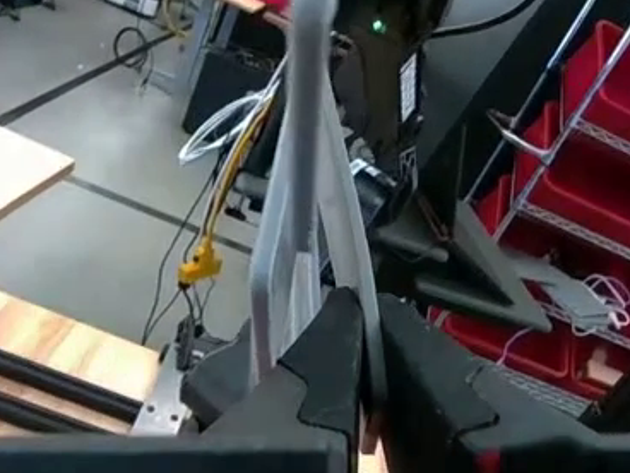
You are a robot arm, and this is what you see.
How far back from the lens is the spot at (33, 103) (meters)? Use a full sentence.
The camera sees the spot at (33, 103) at a depth of 3.01m.
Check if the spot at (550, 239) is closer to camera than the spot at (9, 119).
yep
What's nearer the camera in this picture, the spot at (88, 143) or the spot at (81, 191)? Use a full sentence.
The nearer to the camera, of the spot at (88, 143) and the spot at (81, 191), is the spot at (81, 191).
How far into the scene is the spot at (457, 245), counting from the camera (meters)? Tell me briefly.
The spot at (457, 245) is at a depth of 1.14m.
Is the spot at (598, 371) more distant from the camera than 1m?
yep
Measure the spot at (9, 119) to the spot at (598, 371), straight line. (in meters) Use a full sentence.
The direct distance between the spot at (9, 119) and the spot at (598, 371) works out to 2.93m.
